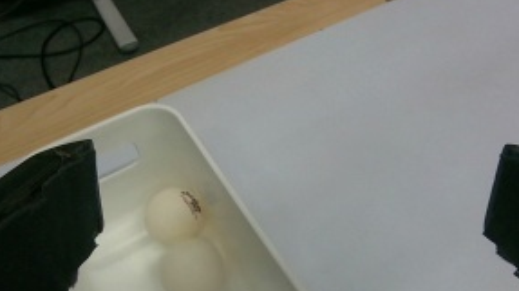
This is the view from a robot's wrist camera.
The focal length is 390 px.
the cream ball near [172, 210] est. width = 0.037 meters
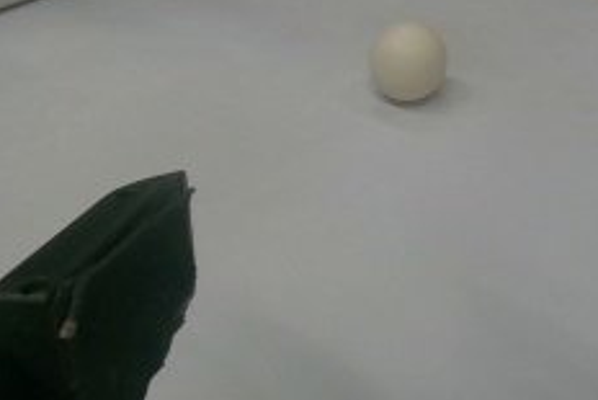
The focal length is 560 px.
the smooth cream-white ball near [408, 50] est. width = 0.037 meters
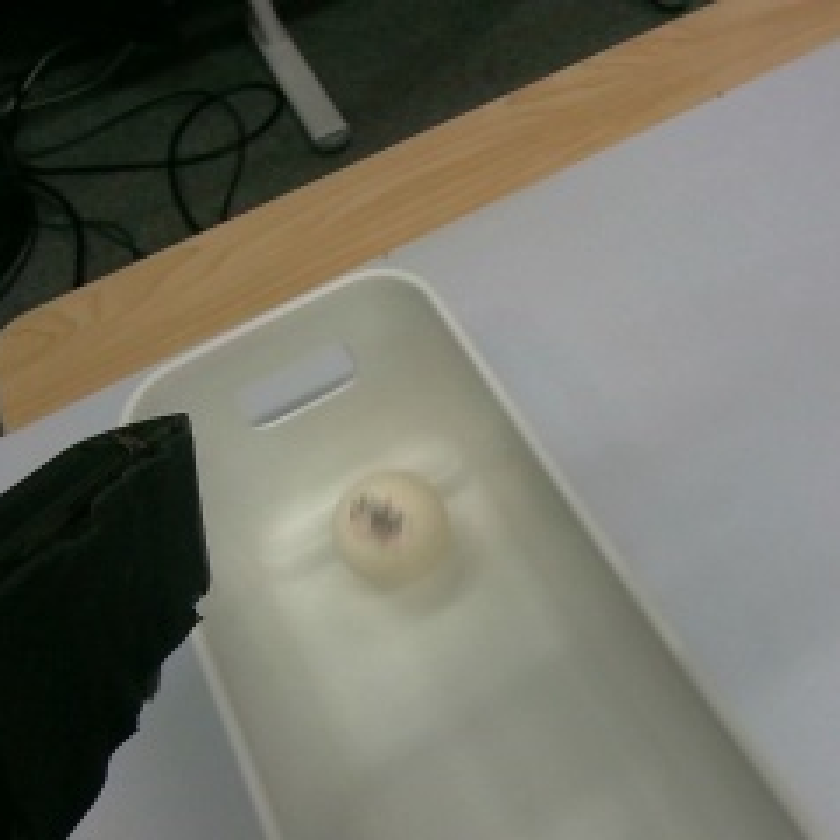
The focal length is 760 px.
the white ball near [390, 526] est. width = 0.039 meters
